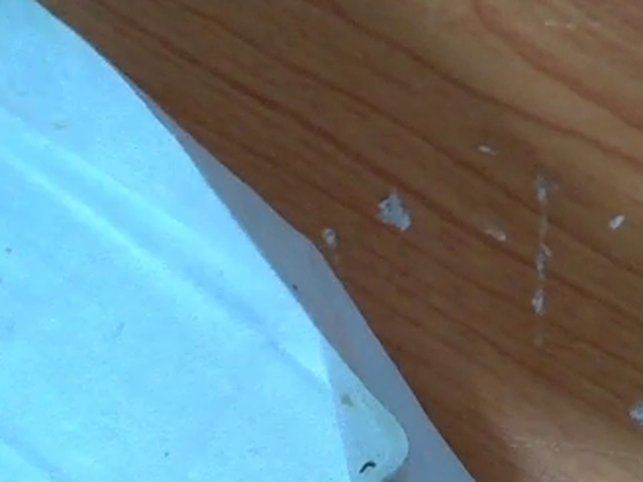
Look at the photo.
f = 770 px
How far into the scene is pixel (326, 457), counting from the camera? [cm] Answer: 13.8 cm.
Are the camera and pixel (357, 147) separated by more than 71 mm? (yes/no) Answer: Yes.
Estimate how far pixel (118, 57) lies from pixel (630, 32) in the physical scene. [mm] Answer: 89 mm.
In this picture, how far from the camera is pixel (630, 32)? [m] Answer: 0.115 m.
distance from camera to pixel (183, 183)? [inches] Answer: 5.5 in.
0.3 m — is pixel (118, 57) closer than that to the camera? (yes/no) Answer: Yes.
